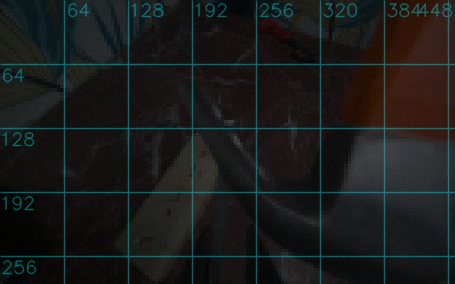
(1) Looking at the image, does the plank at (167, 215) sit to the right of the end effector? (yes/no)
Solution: no
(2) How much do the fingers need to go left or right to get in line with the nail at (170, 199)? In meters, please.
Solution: left 0.087 meters
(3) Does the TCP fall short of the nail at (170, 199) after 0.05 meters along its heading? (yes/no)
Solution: yes
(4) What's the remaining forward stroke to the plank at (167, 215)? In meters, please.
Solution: about 0.102 meters
